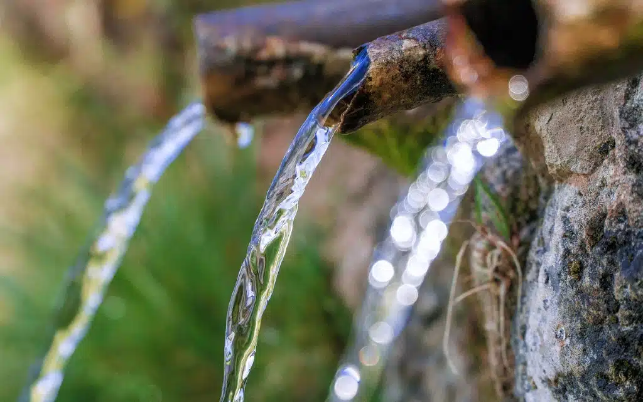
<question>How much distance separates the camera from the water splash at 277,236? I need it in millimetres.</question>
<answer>328</answer>
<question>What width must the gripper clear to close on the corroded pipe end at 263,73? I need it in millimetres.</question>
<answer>44</answer>
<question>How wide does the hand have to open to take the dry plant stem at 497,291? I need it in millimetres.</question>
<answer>30</answer>
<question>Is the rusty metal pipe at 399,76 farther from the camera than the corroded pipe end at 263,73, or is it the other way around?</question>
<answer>corroded pipe end</answer>
